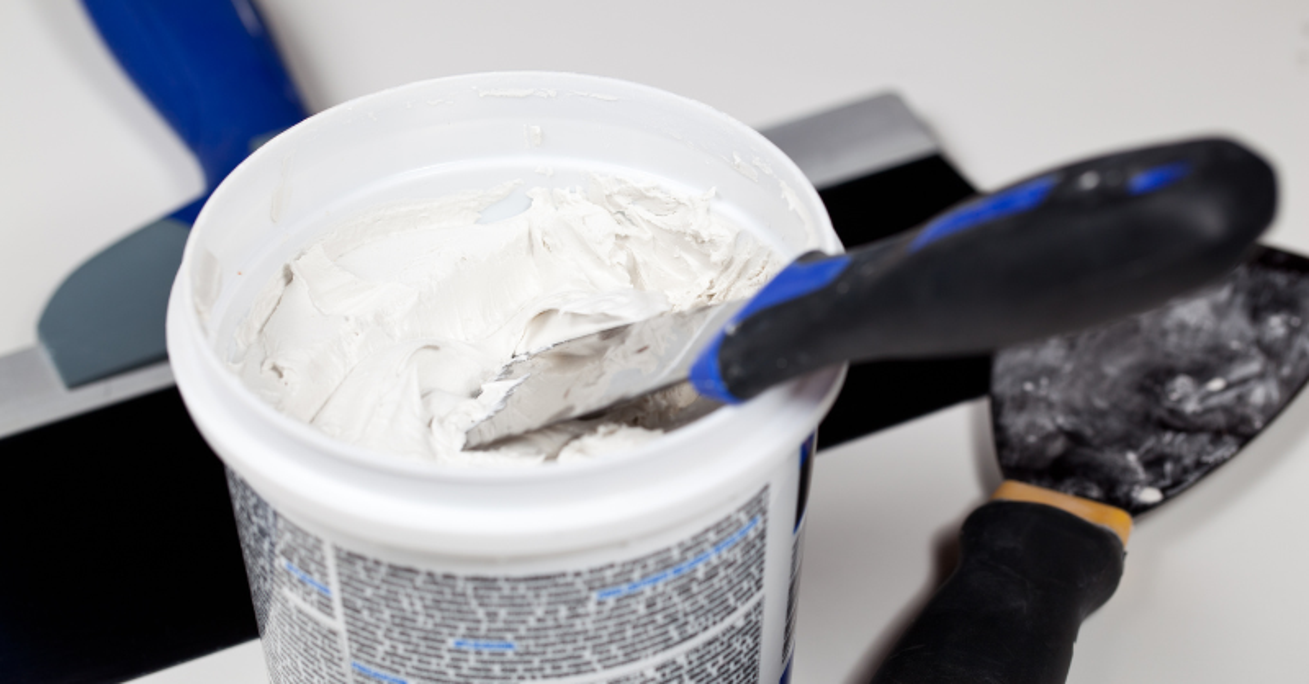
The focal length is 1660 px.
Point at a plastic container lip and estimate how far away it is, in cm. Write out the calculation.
Location: (537, 473)
Edges: (169, 311), (841, 370)
Span in pixels = √((841 − 169)² + (370 − 311)²) = 675 px
Actual span ≈ 12.3 cm
Distance = focal length × actual span / span in pixels = 1660 × 12.3 / 675 = 30.2 cm
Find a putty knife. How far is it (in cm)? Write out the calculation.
Location: (931, 283)
Edges: (473, 427), (1272, 192)
Span in pixels = √((1272 − 473)² + (427 − 192)²) = 833 px
Actual span ≈ 13.1 cm
Distance = focal length × actual span / span in pixels = 1660 × 13.1 / 833 = 26.1 cm
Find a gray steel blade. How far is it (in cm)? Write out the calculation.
Location: (599, 372)
Edges: (468, 431), (740, 306)
Span in pixels = √((740 − 468)² + (431 − 306)²) = 299 px
Actual span ≈ 6.2 cm
Distance = focal length × actual span / span in pixels = 1660 × 6.2 / 299 = 34.4 cm
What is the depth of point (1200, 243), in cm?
24.5
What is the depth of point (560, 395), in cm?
34.6
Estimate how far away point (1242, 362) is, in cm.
46.5
